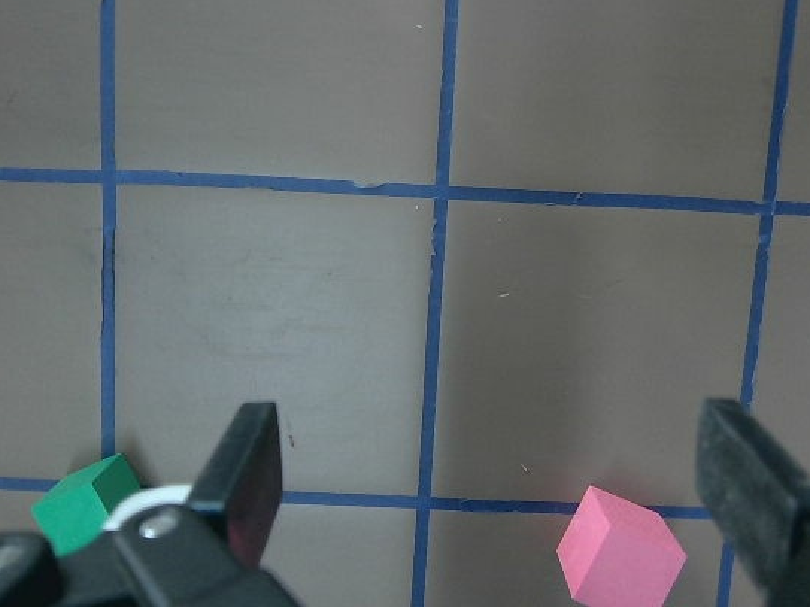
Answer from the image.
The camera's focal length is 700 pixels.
**Which way would a fan aimed from the pink cube at <622, 558> at the green cube at <75, 509> push the air, right or left as seen by the camera?
[1] left
[2] right**
1

**If the green cube at <75, 509> tows the pink cube at <622, 558> behind it, which way is the pair heading in the image, left or right?
[1] left
[2] right**
1

